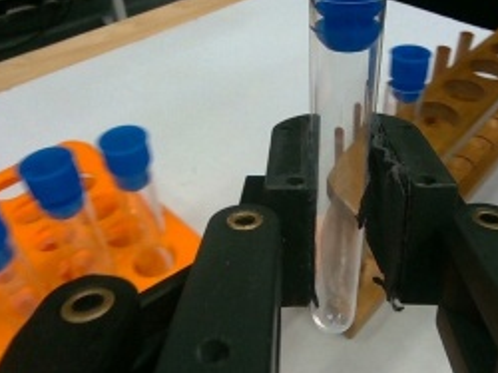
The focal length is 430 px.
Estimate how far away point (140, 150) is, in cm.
14.4
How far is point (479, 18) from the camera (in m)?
0.981
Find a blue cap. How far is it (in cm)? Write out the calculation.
Pixel: (122, 142)
Edges: (121, 126), (131, 191)
Size in pixels = √((131 - 121)² + (191 - 126)²) = 66 px
Actual size ≈ 2.3 cm
Depth = focal length × actual size / size in pixels = 430 × 2.3 / 66 = 15.0 cm
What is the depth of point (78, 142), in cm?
24.4
